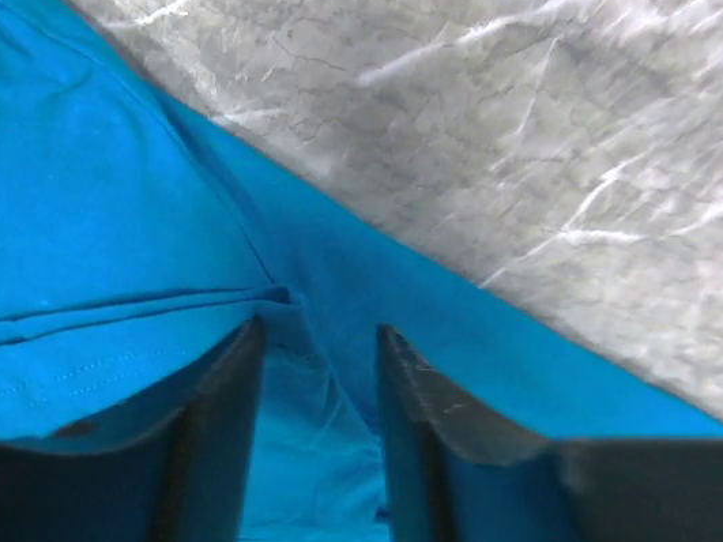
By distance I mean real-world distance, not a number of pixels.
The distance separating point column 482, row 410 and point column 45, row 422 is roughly 157 millimeters.
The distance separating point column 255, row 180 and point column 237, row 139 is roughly 12 millimeters.
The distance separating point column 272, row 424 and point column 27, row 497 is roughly 148 millimeters.
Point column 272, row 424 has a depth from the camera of 187 millimeters.
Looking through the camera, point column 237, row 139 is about 147 millimeters away.
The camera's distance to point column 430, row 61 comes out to 147 millimeters.
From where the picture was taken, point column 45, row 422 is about 175 millimeters away.
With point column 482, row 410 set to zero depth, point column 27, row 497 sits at -45 millimeters.
